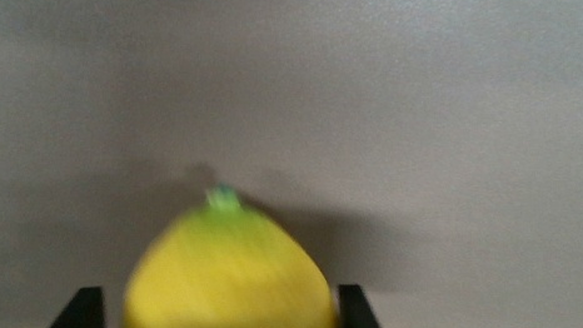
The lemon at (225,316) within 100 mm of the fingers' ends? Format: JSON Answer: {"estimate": true}
